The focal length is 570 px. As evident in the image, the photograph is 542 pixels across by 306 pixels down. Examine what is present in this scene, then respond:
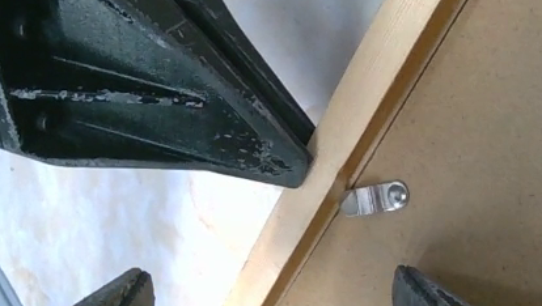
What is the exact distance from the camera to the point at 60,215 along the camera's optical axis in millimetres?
368

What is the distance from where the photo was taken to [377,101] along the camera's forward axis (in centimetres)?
14.2

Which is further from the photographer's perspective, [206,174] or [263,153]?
[206,174]

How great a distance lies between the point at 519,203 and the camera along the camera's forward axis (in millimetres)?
124

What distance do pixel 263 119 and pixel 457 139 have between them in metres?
0.049

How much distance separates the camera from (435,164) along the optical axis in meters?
0.140

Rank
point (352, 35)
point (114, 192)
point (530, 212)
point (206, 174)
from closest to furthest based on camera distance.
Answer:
point (530, 212), point (352, 35), point (206, 174), point (114, 192)

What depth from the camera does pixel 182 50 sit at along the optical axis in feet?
0.446

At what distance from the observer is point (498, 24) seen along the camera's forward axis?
12.7cm

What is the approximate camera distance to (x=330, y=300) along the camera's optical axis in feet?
0.561

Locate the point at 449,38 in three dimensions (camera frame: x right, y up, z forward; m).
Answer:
(0.043, 0.027, 0.136)

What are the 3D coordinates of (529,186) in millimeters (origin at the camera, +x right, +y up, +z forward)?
(57, -7, 122)

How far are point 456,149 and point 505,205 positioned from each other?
0.018m

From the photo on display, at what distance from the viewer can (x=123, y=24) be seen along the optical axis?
0.140m

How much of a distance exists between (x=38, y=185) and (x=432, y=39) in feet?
1.092

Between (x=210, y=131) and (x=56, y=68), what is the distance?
0.043 m

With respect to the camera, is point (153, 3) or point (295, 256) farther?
point (295, 256)

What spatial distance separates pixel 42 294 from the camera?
411 millimetres

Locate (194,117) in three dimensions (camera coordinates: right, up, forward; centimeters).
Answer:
(-2.0, 0.9, 15.4)

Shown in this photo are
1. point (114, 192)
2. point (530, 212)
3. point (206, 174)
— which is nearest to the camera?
point (530, 212)

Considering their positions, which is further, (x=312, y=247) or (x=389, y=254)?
(x=312, y=247)

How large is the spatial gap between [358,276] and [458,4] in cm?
7.8
